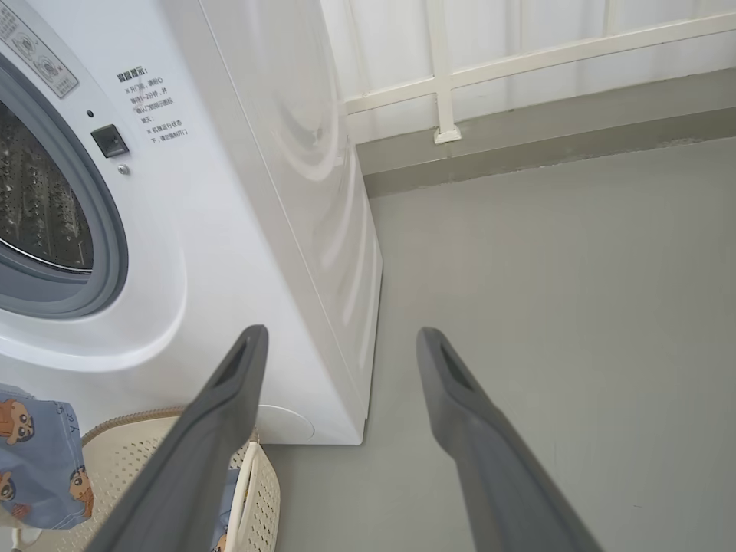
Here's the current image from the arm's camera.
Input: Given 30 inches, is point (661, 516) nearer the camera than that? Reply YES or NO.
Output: YES
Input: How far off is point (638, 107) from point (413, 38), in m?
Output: I'd say 0.554 metres.
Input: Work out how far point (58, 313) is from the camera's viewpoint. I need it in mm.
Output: The camera is 399 millimetres from point (58, 313).
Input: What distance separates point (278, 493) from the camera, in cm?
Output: Looks like 46.9 centimetres.
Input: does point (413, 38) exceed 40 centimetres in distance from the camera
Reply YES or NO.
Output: YES
